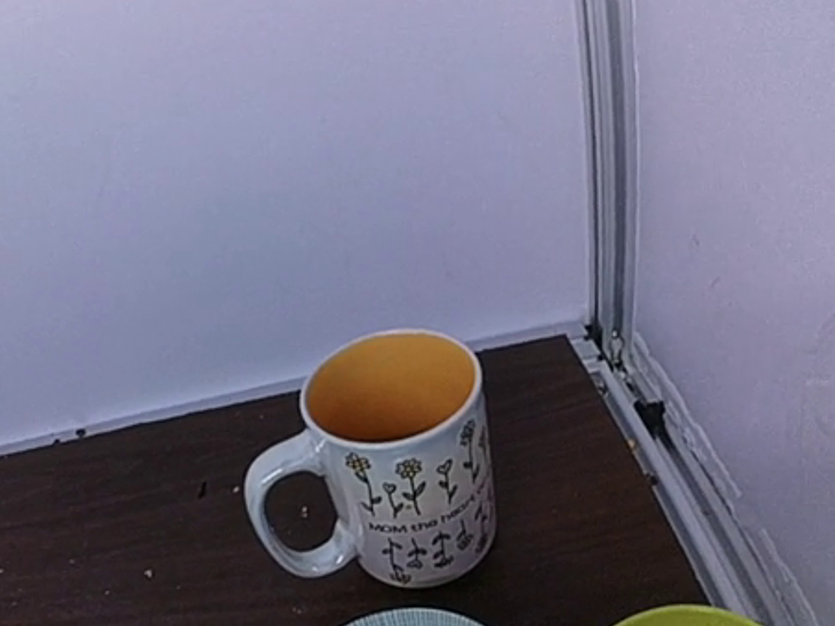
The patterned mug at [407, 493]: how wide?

115 millimeters.

